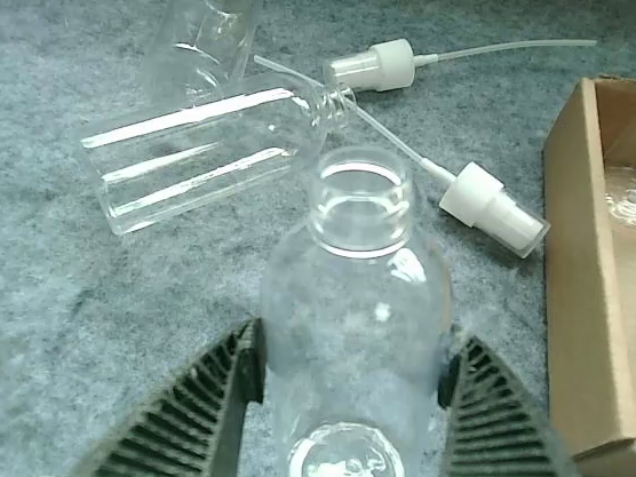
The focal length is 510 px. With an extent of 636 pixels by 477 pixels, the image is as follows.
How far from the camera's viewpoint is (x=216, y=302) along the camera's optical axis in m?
0.196

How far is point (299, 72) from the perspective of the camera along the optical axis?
10.66 inches

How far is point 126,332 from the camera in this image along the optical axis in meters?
0.187

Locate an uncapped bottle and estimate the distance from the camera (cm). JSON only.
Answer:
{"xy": [355, 289], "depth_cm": 10.8}

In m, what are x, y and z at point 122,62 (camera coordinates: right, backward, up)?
(-0.098, -0.262, 0.089)

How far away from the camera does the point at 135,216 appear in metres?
0.212

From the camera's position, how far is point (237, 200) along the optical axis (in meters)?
0.223

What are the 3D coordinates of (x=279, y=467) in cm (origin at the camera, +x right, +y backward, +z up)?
(-1.2, -16.6, -7.3)

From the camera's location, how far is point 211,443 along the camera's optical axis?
0.087 meters

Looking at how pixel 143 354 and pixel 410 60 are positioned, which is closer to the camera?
pixel 143 354

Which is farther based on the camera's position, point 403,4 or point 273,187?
point 403,4

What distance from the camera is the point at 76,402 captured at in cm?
17.3

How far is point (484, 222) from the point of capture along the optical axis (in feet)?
0.700

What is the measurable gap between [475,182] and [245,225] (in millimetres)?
97

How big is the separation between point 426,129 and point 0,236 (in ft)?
0.634

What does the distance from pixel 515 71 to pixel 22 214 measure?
10.09 inches

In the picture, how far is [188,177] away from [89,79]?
0.079 m

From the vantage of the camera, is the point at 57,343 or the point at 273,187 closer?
the point at 57,343
